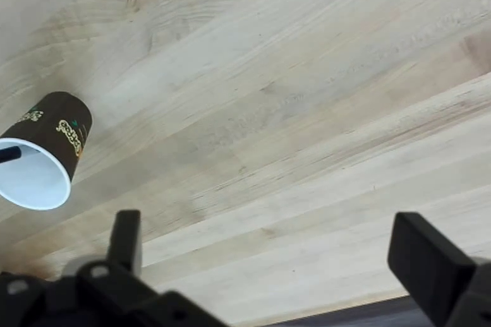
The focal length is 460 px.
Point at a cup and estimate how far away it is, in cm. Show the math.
Location: (30, 179)
Edges: (0, 194), (91, 118)
Span in pixels = √((91 - 0)² + (194 - 118)²) = 119 px
True span ≈ 12.4 cm
Distance = focal length · true span / span in pixels = 460 · 12.4 / 119 = 47.9 cm
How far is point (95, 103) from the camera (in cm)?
50.5
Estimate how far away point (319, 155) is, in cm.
49.5
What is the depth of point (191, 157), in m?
0.530
